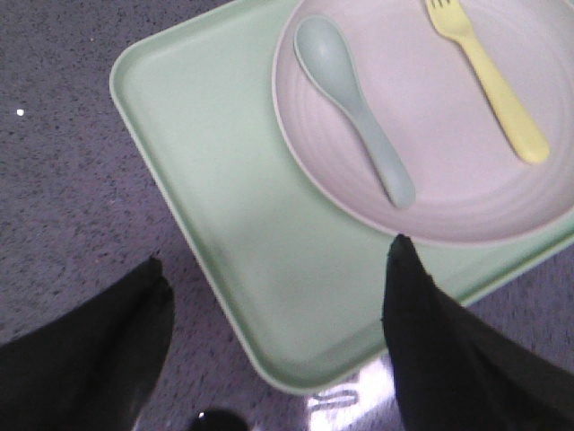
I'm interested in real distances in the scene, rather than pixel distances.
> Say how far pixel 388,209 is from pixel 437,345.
19.4 centimetres.
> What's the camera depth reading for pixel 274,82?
28.5 centimetres.
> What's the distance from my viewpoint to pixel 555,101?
31.4 centimetres.
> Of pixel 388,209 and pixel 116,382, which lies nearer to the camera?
Pixel 116,382.
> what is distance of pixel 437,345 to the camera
8.9 centimetres.
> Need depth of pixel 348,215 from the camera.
29.1 centimetres.
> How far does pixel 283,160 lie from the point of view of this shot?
30.2 centimetres.
